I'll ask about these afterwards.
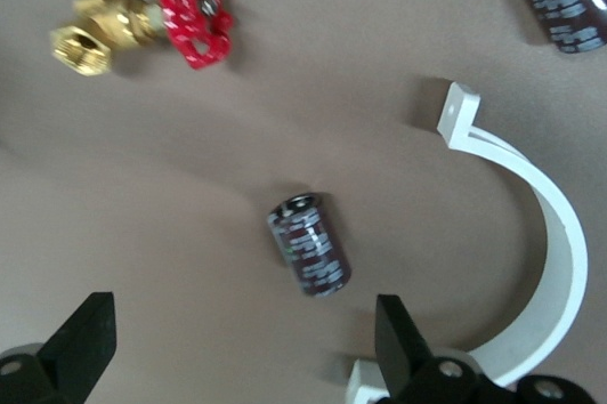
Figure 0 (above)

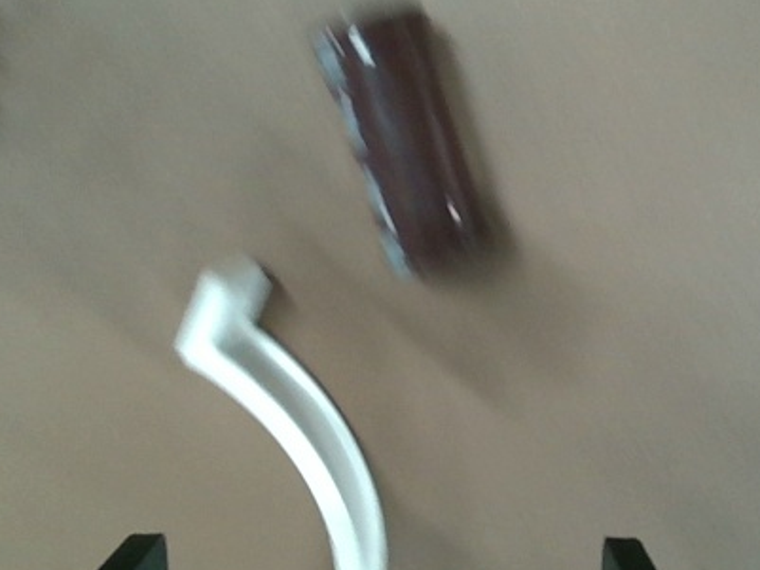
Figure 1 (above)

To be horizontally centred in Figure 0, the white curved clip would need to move left.
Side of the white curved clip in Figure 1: left.
